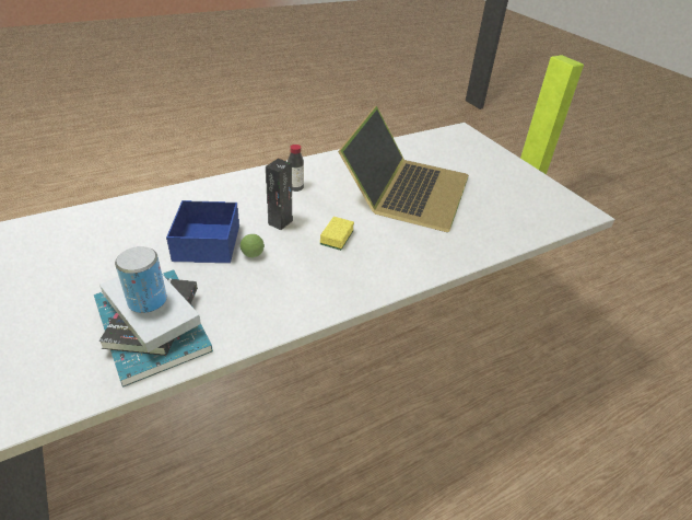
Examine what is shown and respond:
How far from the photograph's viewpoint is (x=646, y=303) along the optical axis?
7.209 feet

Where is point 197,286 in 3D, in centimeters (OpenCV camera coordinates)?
(-31.9, 5.5, 109.5)

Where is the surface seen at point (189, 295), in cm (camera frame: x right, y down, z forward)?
(-32.3, 7.1, 105.5)

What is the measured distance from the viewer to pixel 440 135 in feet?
5.80

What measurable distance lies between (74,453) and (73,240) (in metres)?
0.74

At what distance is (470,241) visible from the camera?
1.31 metres

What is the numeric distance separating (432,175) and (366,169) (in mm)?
252

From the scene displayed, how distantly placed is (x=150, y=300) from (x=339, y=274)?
0.42 meters

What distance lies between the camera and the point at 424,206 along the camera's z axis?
4.588ft

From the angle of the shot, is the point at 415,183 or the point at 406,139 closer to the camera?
the point at 415,183

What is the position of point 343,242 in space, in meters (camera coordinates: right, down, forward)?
(-0.005, -0.044, 1.254)

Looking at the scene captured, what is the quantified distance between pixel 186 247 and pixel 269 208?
0.23 metres

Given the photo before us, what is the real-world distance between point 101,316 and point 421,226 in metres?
0.79

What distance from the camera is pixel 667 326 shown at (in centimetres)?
209.9

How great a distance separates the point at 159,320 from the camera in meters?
0.96

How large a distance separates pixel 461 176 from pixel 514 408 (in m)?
0.83

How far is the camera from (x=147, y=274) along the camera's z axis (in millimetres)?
918

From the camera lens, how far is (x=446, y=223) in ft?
4.40

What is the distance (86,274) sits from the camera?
1.15m
